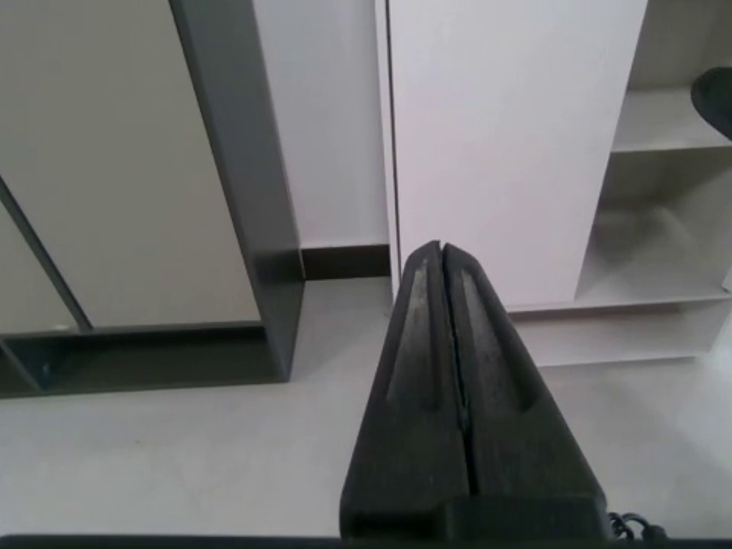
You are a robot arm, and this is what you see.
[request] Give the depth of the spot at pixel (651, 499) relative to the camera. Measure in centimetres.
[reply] 46.6
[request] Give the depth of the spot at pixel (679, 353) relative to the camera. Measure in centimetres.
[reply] 56.8
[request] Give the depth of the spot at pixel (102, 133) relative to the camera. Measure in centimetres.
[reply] 41.0
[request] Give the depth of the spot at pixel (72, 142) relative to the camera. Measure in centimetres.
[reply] 41.5
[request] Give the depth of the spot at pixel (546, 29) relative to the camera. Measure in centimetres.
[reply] 35.2
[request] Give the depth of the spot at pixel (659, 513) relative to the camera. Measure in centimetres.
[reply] 45.7
